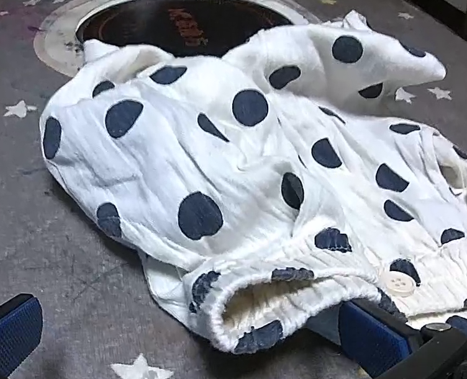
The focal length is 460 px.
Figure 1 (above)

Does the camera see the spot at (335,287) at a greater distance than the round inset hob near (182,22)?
No.

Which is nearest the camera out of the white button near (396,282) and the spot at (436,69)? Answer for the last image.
The white button near (396,282).

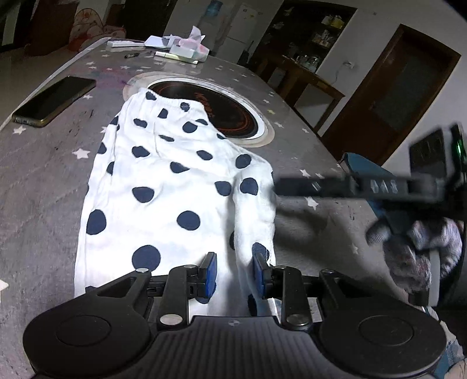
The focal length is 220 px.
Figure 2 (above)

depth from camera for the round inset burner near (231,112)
16.7 in.

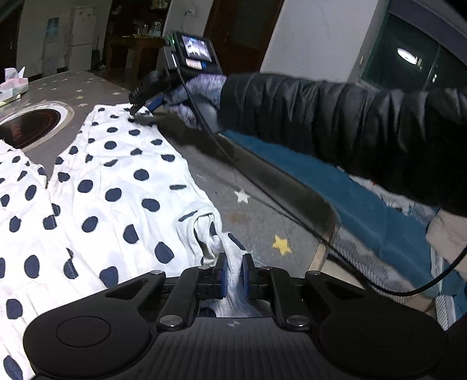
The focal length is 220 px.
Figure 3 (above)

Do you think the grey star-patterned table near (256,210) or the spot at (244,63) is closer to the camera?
The grey star-patterned table near (256,210).

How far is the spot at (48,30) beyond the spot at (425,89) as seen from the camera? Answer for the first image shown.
2.5 in.

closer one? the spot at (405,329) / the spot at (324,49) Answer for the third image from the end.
The spot at (405,329).

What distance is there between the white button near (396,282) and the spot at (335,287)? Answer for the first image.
2.2 in.

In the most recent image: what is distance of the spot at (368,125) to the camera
7.6 in.

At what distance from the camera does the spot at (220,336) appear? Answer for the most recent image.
2.1 in.

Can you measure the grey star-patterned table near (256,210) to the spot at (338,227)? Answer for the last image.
5.0 in.

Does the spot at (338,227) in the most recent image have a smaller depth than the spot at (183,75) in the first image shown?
No.

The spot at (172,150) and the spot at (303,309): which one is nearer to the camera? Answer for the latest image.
The spot at (303,309).

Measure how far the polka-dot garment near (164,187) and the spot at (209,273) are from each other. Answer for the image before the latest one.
4.3 in.

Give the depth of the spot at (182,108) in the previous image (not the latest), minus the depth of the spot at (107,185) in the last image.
3.6 in.

